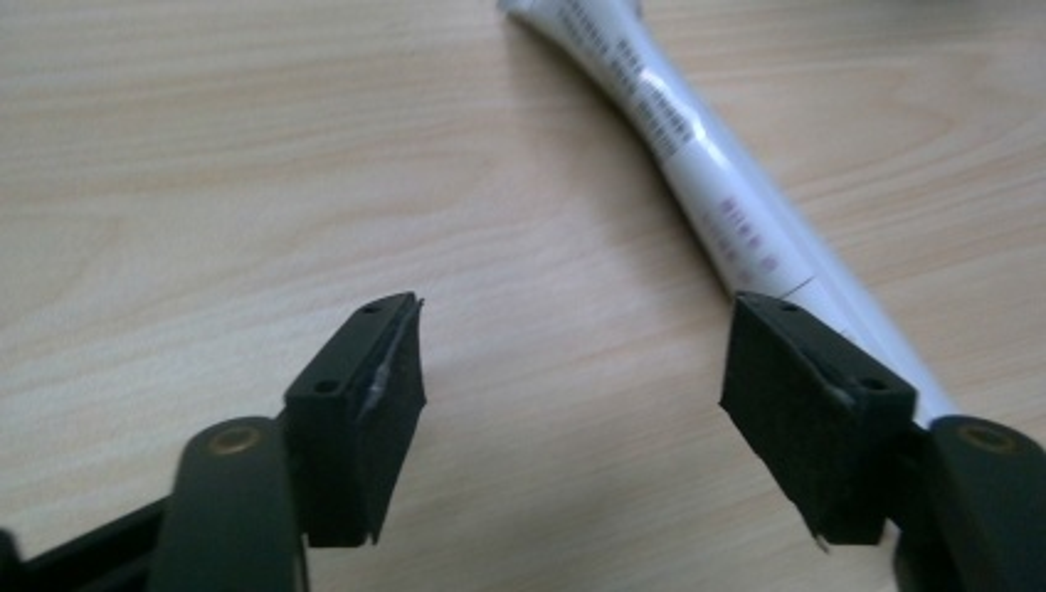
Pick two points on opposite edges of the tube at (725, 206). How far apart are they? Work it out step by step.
True size ≈ 2.1 cm
Edge pixels: (697, 230), (766, 174)
Size in the image = √((766 − 697)² + (230 − 174)²) = 89 px
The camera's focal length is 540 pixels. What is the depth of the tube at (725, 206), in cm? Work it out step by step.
Distance from the camera = focal length × true size / size in the image = 540 × 2.1 / 89 = 12.7 cm
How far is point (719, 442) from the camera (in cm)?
14.4
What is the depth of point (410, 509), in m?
0.128
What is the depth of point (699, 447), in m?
0.143
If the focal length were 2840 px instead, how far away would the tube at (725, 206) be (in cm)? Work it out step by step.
Distance from the camera = focal length × true size / size in the image = 2840 × 2.1 / 89 = 67.0 cm
